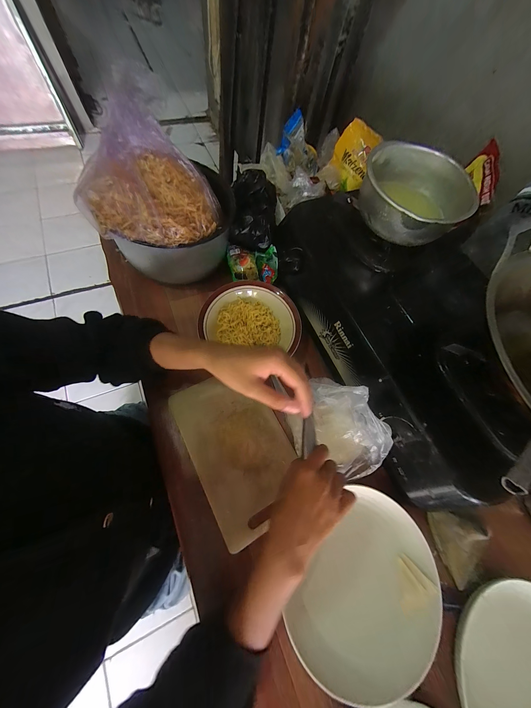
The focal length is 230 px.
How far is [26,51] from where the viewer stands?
115.9 centimetres

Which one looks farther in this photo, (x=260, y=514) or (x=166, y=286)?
(x=166, y=286)

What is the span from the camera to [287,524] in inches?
9.87

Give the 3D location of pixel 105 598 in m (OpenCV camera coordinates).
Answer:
(-0.229, 0.348, 0.333)

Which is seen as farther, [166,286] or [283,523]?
[166,286]

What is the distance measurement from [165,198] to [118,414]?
1.319ft

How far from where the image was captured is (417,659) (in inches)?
11.31

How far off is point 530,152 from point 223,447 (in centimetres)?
78.7

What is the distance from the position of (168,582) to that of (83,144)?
2471mm

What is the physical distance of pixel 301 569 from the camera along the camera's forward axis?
0.779ft

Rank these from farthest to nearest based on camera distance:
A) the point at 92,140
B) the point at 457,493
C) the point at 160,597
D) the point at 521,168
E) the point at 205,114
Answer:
1. the point at 205,114
2. the point at 92,140
3. the point at 521,168
4. the point at 160,597
5. the point at 457,493

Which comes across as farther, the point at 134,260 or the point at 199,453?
the point at 134,260

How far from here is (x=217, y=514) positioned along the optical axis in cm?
34.1

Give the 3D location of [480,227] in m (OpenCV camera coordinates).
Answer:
(0.467, -0.275, 0.508)

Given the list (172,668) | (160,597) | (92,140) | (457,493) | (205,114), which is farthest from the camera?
(205,114)

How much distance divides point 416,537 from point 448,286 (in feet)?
1.790

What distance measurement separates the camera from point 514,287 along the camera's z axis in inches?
13.29

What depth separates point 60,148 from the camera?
154.3 cm

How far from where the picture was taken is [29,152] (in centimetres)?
151.8

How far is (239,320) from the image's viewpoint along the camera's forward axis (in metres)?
0.426

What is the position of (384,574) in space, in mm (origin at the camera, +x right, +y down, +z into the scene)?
(171, 319, 337)

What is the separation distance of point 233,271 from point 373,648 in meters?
0.599

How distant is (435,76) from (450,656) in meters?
1.173
